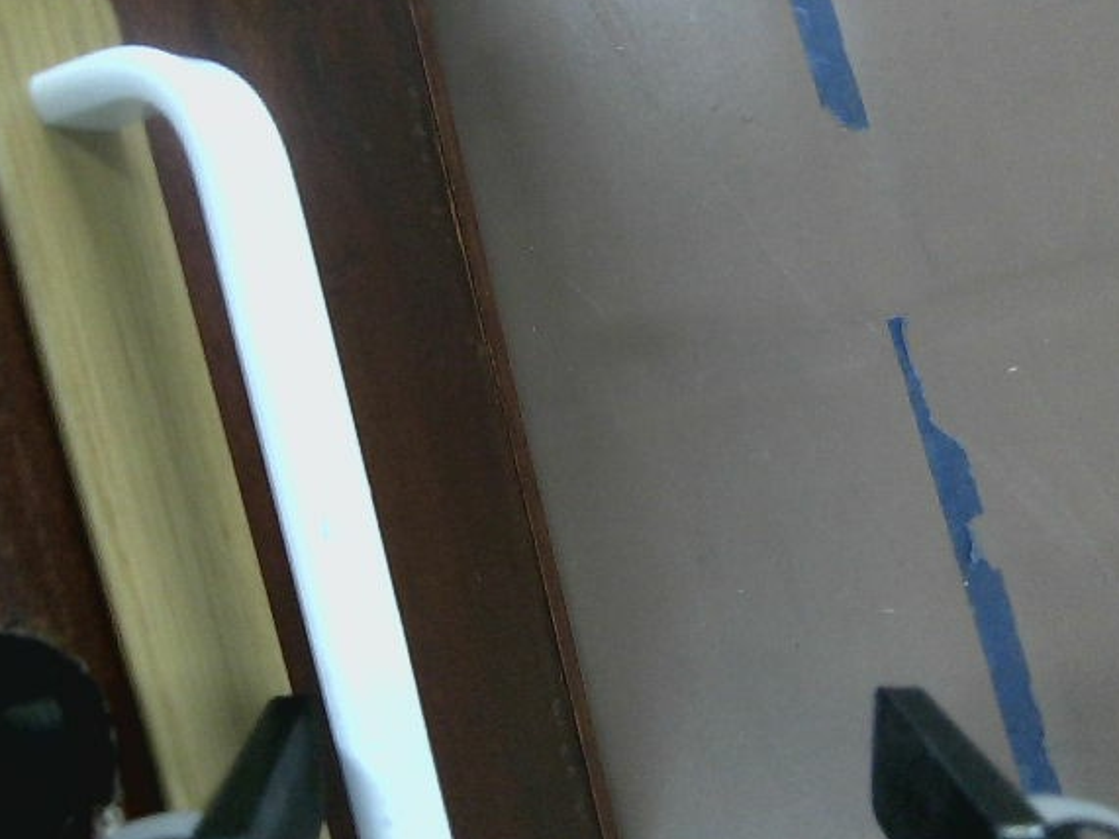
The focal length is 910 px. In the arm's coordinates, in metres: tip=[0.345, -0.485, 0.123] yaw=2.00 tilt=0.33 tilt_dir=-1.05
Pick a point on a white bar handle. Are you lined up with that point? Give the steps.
White bar handle: at (106, 91)
Spot straight below the gripper: (699, 523)
Offset right in the image ≈ -0.065 m
Offset up in the image ≈ 0.107 m
Image right, in the arm's axes = (cos(yaw), sin(yaw)) = (cos(2.00), sin(2.00)) = (-0.416, 0.909)
Image up, in the arm's axes = (-sin(yaw), cos(yaw)) = (-0.909, -0.416)
Move = offset right × image right + offset up × image up = -0.065 × (-0.416, 0.909) + 0.107 × (-0.909, -0.416) = (-0.070, -0.104) m
Target = tip + move = (0.345, -0.485) + (-0.070, -0.104) = (0.275, -0.589) m
Length of the move = √((-0.070)² + (-0.104)²) = 0.125 m
Lined up (within 0.02 m)? 0.125 ≥ 0.02, so no
